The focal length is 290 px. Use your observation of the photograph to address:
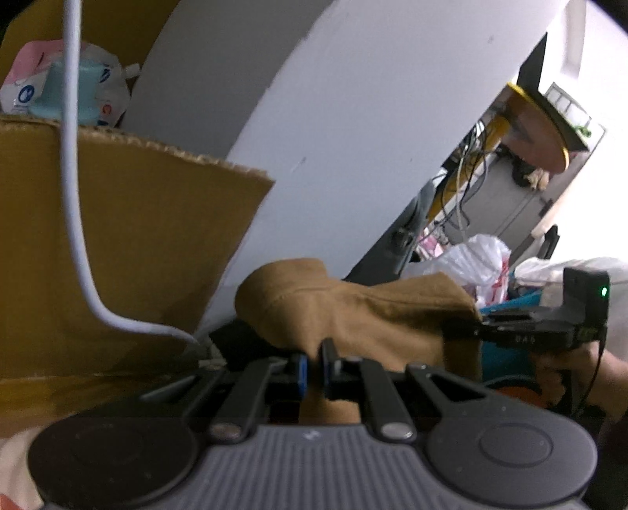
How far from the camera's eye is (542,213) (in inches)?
72.18

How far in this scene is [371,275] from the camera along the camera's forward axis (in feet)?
1.404

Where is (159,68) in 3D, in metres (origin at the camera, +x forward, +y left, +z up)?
(0.236, 0.177, 0.241)

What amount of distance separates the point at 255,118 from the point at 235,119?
1.4cm

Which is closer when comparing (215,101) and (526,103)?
(215,101)

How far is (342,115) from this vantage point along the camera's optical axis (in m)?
0.166

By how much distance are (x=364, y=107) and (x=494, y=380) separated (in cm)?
35.6

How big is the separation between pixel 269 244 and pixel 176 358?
0.477ft

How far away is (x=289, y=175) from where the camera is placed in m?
0.184

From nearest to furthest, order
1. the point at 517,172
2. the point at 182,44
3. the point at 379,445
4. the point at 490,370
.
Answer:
the point at 379,445, the point at 182,44, the point at 490,370, the point at 517,172

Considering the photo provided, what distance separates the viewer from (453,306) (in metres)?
0.241

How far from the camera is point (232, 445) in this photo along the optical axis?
55mm

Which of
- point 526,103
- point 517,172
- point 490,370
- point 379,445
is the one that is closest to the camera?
point 379,445

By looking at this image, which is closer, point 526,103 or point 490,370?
point 490,370

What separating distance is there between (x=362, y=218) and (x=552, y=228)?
2.115 metres

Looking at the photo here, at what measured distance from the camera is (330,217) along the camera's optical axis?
250mm

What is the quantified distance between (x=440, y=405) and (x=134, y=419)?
0.265 feet

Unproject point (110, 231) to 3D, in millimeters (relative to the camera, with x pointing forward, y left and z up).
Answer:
(120, 103, 22)

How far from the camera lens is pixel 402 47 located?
0.456 ft

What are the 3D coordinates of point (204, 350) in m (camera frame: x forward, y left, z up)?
(0.250, 0.100, -0.071)

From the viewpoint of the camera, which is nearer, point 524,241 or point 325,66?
point 325,66

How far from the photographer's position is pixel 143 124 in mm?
247

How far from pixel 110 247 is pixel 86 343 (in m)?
0.108
